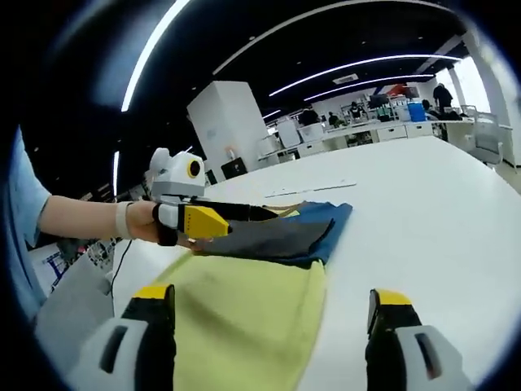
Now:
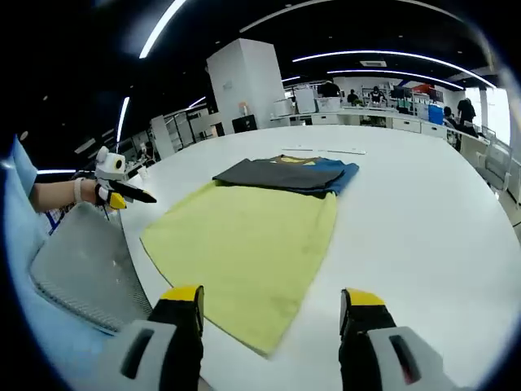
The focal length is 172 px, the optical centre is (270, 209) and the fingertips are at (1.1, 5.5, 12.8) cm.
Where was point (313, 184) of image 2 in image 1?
[295, 249]
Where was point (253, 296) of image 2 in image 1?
out of view
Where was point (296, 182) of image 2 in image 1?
[278, 247]
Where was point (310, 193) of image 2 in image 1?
[293, 263]
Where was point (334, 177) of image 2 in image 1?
[321, 234]
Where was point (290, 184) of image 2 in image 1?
[270, 252]
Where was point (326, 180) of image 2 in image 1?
[311, 242]
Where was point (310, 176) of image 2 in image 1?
[293, 235]
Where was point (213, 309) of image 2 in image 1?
out of view
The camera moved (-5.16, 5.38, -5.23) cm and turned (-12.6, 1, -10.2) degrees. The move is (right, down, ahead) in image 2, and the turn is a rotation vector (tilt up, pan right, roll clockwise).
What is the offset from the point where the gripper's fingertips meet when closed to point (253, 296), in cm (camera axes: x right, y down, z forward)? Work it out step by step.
Same point in image 1: out of view, so can't triangulate
Estimated depth ≈ 15.6 cm
Right of the camera ≈ -1.7 cm
Down from the camera ≈ 8.7 cm
Offset = (right, down, depth) − fingertips = (-1.7, 8.7, 15.6) − (1.1, 5.5, 12.8) = (-2.8, 3.2, 2.8) cm
Would the fingertips close on that exact spot? no
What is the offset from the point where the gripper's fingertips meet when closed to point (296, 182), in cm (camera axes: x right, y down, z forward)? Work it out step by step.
Same point in image 1: (278, 247)
Lens distortion: small
Corrected for the turn = (278, 247) rotated by (12.6, -1, 10.2) degrees = (271, 209)
Disparity in y = 209 − 182 = 27 px
Pixels from centre = 209 − 209 = 0 px
Depth = (focal length × move down − pixels from centre × move ahead) / disparity = (172 × 5.38 − 0 × (-5.23)) / 27 = (925.36 − 0) / 27 = 925.36 / 27 = 34.3 cm
Right of the camera ≈ 5.4 cm
Down from the camera ≈ -5.5 cm
Offset = (right, down, depth) − fingertips = (5.4, -5.5, 34.3) − (1.1, 5.5, 12.8) = (4.3, -11.0, 21.5) cm
Would the fingertips close on that exact spot? no
